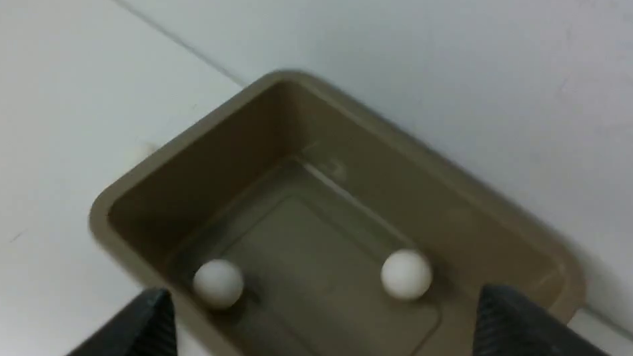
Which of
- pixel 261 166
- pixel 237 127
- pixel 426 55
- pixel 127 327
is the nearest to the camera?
pixel 127 327

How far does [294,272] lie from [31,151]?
0.275 meters

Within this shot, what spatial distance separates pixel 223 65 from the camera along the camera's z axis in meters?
0.584

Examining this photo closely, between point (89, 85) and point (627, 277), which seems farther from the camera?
point (89, 85)

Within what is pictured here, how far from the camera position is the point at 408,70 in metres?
0.407

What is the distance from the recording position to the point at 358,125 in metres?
0.444

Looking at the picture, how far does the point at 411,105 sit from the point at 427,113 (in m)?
0.014

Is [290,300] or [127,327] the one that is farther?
[290,300]

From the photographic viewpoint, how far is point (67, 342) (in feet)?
1.545

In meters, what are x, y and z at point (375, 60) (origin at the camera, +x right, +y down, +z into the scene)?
(0.041, -0.082, 0.423)

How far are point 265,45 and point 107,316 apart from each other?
0.835ft

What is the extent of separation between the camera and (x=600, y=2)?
0.286m

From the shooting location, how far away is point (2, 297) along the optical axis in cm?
49.0

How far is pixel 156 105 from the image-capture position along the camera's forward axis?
577 mm

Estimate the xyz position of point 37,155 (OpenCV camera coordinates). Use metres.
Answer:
(-0.256, -0.021, 0.553)

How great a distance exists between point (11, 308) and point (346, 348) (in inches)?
10.65

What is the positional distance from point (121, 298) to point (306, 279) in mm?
150

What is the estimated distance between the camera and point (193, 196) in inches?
18.68

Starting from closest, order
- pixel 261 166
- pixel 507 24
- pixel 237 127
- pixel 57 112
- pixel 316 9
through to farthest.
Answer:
pixel 507 24 → pixel 316 9 → pixel 237 127 → pixel 261 166 → pixel 57 112

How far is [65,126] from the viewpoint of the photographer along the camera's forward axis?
0.569 metres

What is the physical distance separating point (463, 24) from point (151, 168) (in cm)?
23.5

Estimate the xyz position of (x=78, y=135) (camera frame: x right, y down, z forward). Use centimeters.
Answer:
(-22.2, -4.0, 56.3)
